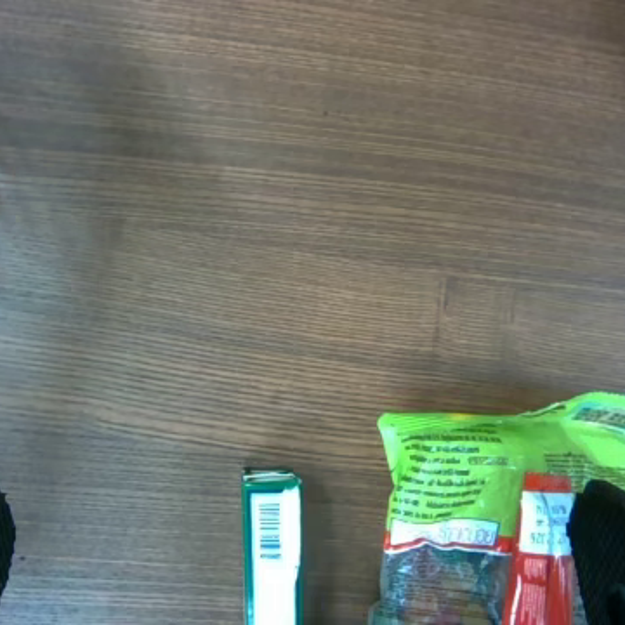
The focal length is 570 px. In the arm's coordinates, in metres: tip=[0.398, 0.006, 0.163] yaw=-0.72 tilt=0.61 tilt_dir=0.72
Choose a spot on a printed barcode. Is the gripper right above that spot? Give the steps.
Printed barcode: at (268, 523)
Spot straight below the gripper: (258, 436)
Gap right in the picture ≈ 0.004 m
Gap up in the picture ≈ -0.034 m
Picture right, in the arm's axes = (cos(yaw), sin(yaw)) = (cos(-0.72), sin(-0.72)) = (0.752, -0.659)
Picture up, in the arm's axes = (-sin(yaw), cos(yaw)) = (0.659, 0.752)
Move = gap right · picture right + gap up · picture up = 0.004 · (0.752, -0.659) + (-0.034) · (0.659, 0.752) = (-0.019, -0.028) m
New position = tip + move = (0.398, 0.006) + (-0.019, -0.028) = (0.379, -0.022) m
Distance to move = √((-0.019)² + (-0.028)²) = 0.034 m
Lined up (within 0.02 m)? 0.034 ≥ 0.02, so no
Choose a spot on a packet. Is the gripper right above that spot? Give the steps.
Packet: at (460, 457)
Spot straight below the gripper: (258, 436)
Gap right in the picture ≈ 0.086 m
Gap up in the picture ≈ -0.006 m
Picture right, in the arm's axes = (cos(yaw), sin(yaw)) = (cos(-0.72), sin(-0.72)) = (0.752, -0.659)
Picture up, in the arm's axes = (-sin(yaw), cos(yaw)) = (0.659, 0.752)
Move = gap right · picture right + gap up · picture up = 0.086 · (0.752, -0.659) + (-0.006) · (0.659, 0.752) = (0.061, -0.061) m
New position = tip + move = (0.398, 0.006) + (0.061, -0.061) = (0.459, -0.055) m
Distance to move = √(0.061² + (-0.061)²) = 0.086 m
Lined up (within 0.02 m)? 0.086 ≥ 0.02, so no
